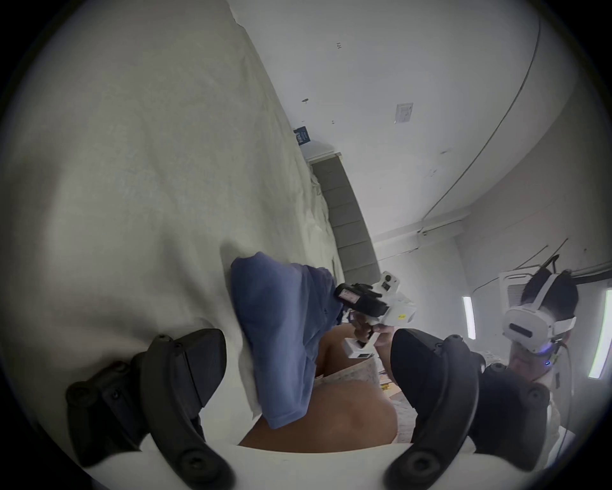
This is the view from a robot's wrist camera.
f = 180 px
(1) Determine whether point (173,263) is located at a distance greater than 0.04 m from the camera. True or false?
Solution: True.
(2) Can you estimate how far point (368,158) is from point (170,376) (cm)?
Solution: As the crow flies, point (170,376) to point (368,158) is 200.2 cm.
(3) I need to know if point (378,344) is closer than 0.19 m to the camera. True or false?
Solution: False.
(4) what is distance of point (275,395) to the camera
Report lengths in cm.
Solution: Point (275,395) lies at roughly 10.8 cm from the camera.
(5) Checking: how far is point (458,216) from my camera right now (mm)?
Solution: Point (458,216) lies at roughly 3750 mm from the camera.
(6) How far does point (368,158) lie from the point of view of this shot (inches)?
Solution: In this image, the depth of point (368,158) is roughly 65.6 in.
